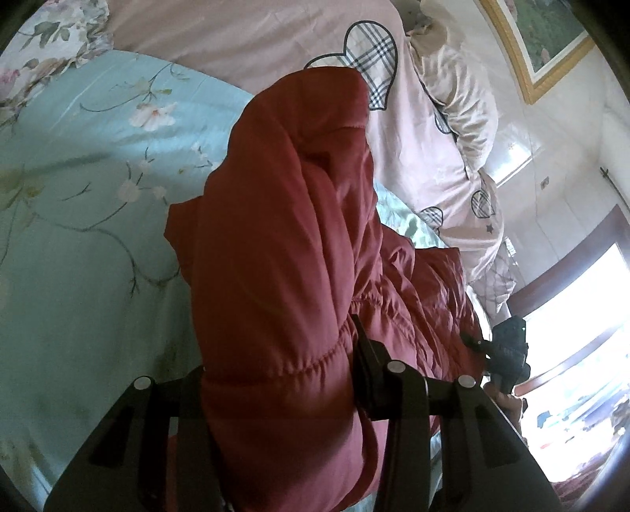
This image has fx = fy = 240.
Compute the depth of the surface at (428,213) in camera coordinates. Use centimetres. 73.8 centimetres
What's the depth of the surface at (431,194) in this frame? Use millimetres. 680 millimetres
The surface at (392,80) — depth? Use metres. 0.363 metres
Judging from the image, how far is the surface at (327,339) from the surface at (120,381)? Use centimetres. 15.8 centimetres
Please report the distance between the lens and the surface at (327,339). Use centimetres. 7.9 centimetres
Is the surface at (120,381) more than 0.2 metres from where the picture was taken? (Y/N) N
